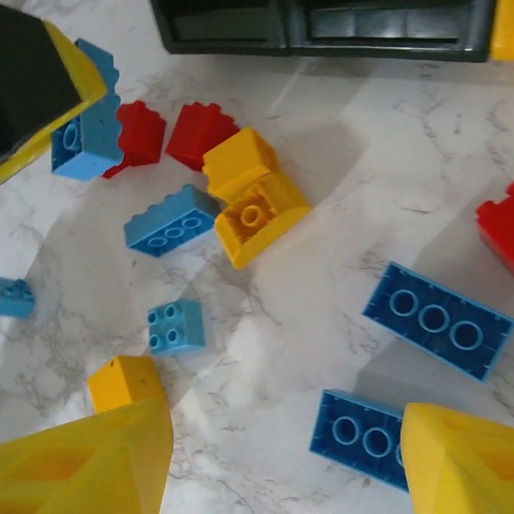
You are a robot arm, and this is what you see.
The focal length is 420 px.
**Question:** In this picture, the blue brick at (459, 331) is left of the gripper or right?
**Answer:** Right.

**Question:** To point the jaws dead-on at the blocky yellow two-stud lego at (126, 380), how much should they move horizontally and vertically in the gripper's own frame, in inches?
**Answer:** Left by 4.0 in, then down by 4.3 in.

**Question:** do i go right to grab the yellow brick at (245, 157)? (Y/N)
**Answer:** N.

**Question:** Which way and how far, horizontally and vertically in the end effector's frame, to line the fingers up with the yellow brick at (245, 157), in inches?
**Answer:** Left by 1.1 in, then up by 0.8 in.

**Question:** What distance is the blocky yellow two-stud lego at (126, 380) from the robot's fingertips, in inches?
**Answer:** About 8.1 in.

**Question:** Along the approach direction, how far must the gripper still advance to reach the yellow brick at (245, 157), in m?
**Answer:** About 0.196 m.

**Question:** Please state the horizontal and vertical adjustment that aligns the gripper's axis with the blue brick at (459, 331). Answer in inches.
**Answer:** Right by 3.1 in, then down by 1.6 in.

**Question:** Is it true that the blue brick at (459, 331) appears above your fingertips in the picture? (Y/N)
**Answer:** Y.

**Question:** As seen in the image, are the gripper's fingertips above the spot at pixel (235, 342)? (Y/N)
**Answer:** N.

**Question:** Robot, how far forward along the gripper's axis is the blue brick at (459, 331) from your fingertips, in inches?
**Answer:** About 3.7 in.

